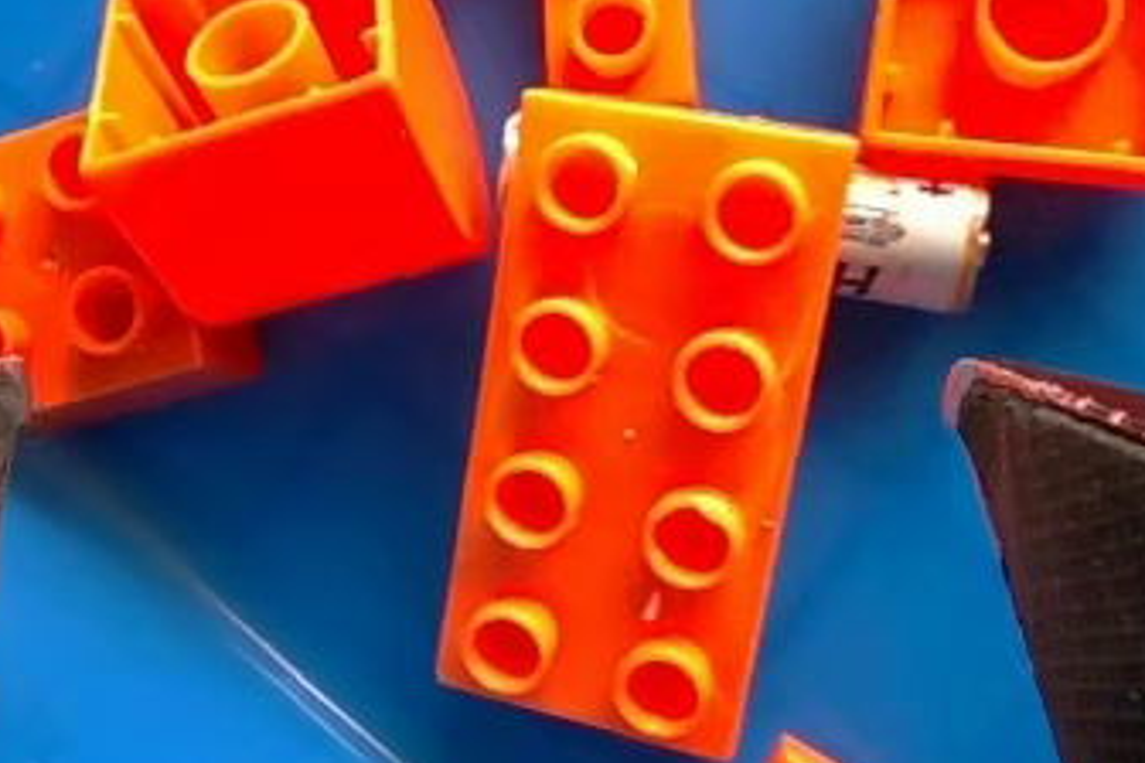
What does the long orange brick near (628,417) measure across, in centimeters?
About 3.0 centimeters, judging by the image.

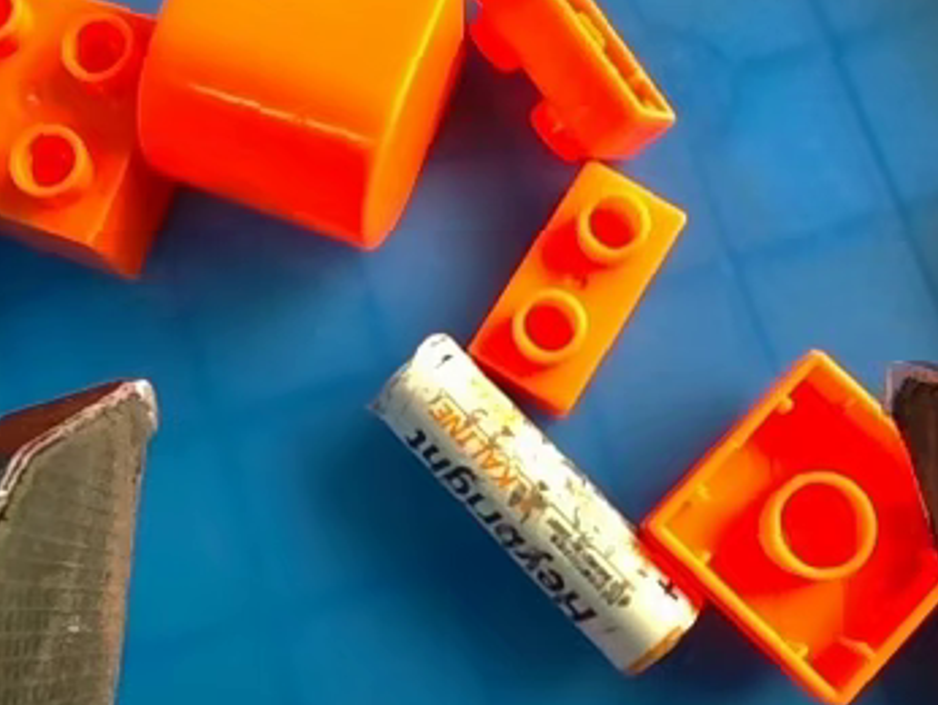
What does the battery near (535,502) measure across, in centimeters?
About 1.3 centimeters, judging by the image.

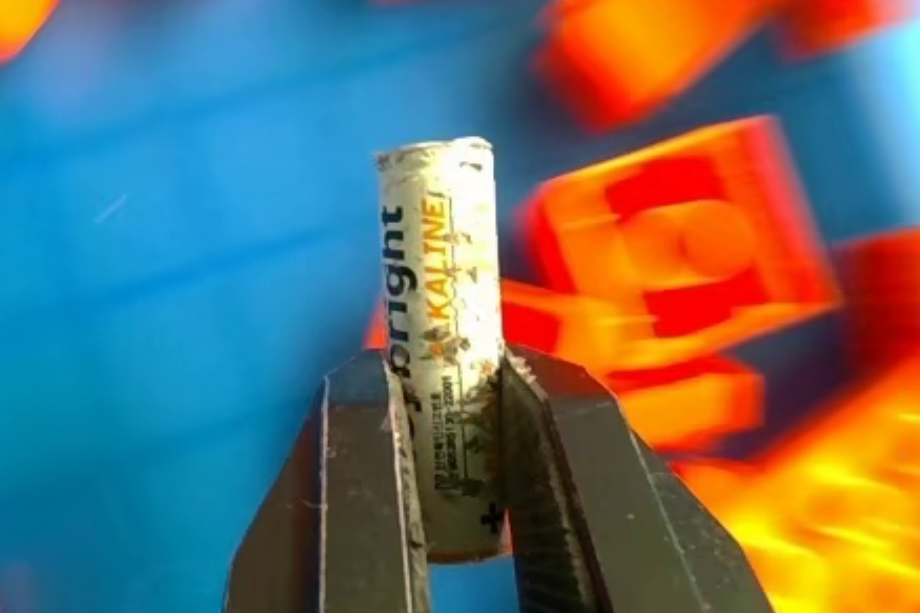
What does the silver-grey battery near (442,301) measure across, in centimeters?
About 1.3 centimeters, judging by the image.

